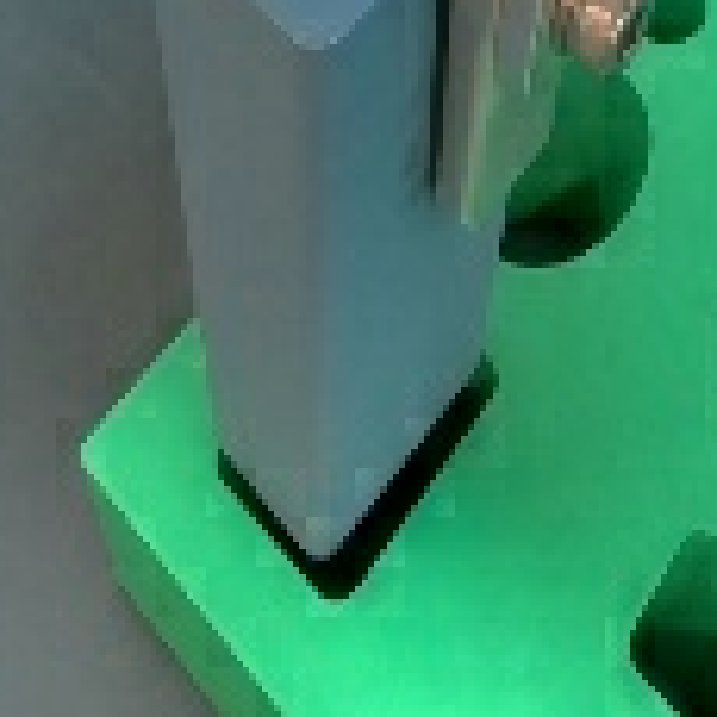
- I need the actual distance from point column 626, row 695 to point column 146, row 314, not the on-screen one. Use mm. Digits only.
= 147
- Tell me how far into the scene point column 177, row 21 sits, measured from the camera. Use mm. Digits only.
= 121
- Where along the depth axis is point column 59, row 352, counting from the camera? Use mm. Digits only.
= 259
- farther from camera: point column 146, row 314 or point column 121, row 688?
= point column 146, row 314
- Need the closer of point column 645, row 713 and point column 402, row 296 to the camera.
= point column 402, row 296
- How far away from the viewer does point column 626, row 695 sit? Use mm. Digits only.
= 180
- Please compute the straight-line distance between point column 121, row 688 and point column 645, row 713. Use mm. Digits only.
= 116
